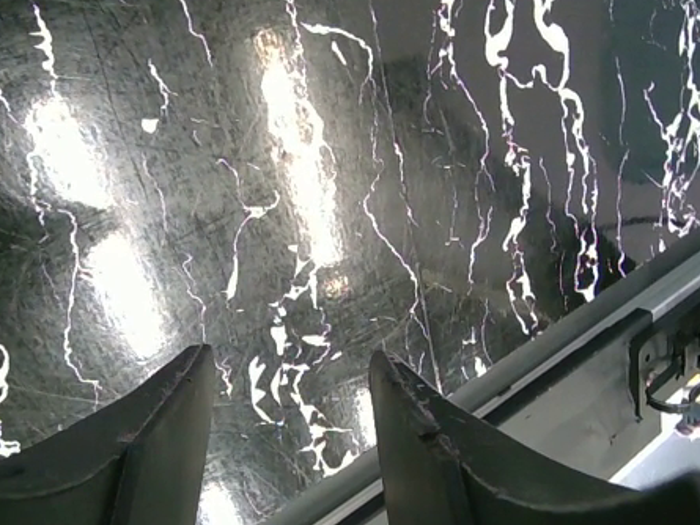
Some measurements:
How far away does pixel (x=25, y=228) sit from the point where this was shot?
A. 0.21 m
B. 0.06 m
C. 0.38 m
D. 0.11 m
A

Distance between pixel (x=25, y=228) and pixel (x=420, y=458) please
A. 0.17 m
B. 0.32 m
A

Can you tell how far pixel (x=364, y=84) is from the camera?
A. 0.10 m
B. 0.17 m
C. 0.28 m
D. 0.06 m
C

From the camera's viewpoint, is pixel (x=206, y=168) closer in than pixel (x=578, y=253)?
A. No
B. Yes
B

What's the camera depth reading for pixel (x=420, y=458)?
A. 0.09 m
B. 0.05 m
A

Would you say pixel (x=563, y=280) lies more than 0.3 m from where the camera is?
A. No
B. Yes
B

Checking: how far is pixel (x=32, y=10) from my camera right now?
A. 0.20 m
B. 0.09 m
A

